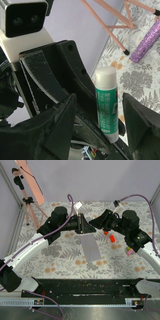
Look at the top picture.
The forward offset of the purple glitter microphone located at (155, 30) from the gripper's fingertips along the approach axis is 37.2 cm.
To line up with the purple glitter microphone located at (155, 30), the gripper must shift right.
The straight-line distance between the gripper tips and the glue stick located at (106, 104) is 1.9 cm.
